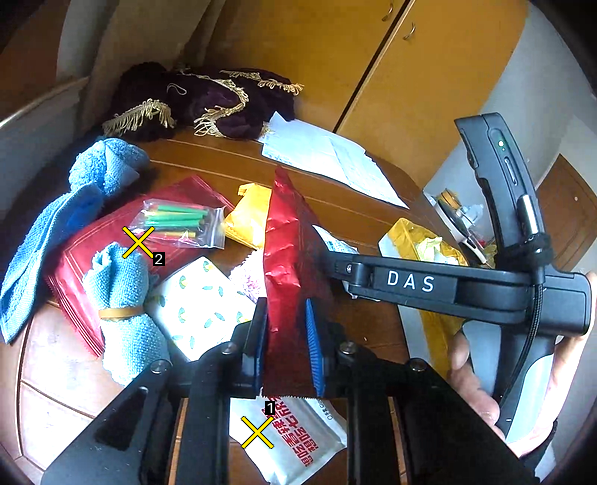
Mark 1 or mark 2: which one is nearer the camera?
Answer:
Mark 1.
